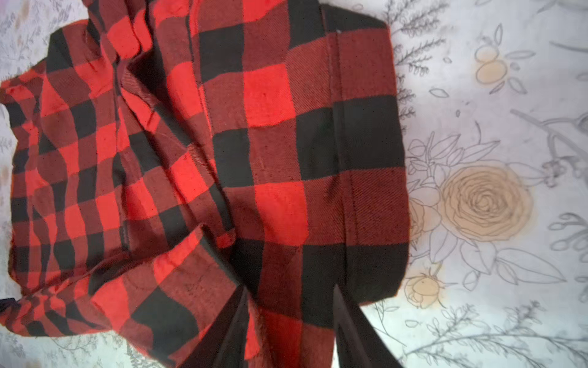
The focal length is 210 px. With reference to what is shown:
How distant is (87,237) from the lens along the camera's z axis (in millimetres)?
263

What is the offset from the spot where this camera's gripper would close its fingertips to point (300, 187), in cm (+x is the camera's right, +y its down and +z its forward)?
(0.7, -4.5, 3.8)

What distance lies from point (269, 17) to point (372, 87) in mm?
86

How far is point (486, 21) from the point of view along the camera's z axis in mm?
111

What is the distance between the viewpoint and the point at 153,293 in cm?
15.1

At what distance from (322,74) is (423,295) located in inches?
5.36

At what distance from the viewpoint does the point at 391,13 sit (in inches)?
5.10

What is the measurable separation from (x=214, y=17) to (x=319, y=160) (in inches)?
5.26

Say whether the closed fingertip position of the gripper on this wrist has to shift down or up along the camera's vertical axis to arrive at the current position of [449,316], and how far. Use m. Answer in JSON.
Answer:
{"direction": "down", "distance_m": 0.021}

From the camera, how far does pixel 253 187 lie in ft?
0.476

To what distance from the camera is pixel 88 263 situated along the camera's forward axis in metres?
0.261

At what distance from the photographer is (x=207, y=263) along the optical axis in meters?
0.141

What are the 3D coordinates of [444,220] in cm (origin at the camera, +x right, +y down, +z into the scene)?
(8.7, 2.2, 11.7)

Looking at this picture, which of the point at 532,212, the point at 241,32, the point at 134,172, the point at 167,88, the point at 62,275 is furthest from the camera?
the point at 62,275

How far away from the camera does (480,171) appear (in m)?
0.111

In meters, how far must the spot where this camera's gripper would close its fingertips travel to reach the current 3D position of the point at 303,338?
0.054

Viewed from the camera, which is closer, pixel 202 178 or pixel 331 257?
pixel 331 257

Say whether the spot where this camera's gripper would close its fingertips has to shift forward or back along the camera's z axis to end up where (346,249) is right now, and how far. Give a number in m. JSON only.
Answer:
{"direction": "forward", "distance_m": 0.025}

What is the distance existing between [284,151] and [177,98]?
11.2 cm

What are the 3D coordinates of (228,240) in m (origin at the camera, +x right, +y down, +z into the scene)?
(-0.049, 0.044, 0.159)

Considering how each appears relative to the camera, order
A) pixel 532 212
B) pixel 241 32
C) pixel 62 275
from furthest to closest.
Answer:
pixel 62 275 → pixel 241 32 → pixel 532 212

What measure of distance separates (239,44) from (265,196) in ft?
0.343

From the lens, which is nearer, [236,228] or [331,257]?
[331,257]

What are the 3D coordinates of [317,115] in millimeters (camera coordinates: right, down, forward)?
(16, -37, 126)

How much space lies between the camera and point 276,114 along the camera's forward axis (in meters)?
0.136

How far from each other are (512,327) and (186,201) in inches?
8.75

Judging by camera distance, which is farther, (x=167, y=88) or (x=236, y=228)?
(x=167, y=88)
